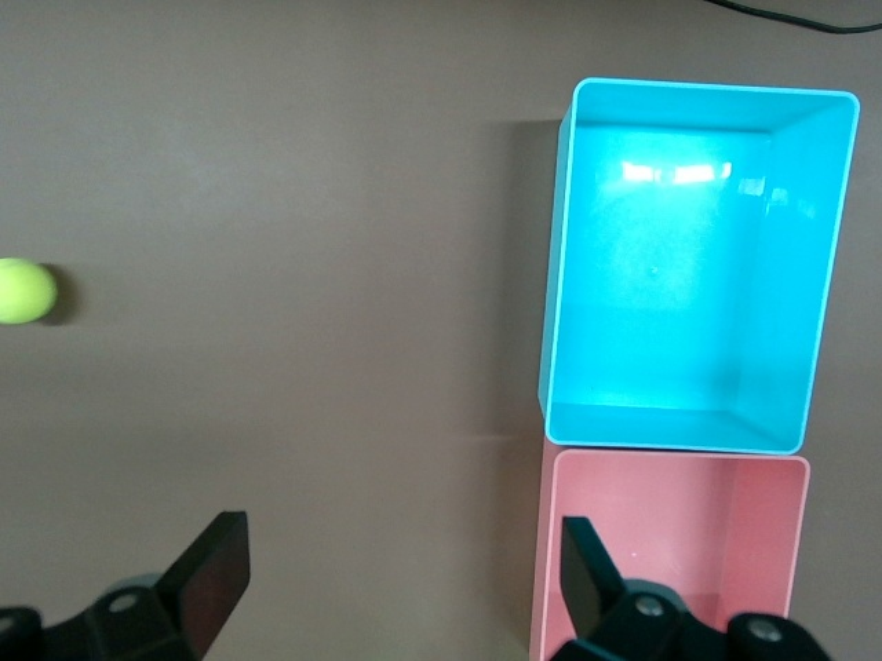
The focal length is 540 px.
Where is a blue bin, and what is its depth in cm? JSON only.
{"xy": [699, 193], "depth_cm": 55.5}
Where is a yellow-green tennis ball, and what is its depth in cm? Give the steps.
Location: (29, 292)
Edge pixels: (28, 260), (28, 321)
Size in the image = 321 - 260 = 61 px
True size ≈ 6.2 cm
Depth = focal length * true size / size in the image = 540 * 6.2 / 61 = 54.9 cm
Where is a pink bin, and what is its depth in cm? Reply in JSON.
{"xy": [703, 523], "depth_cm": 60.9}
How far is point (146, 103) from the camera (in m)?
0.541
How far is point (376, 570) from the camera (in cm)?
62.3
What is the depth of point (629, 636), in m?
0.095
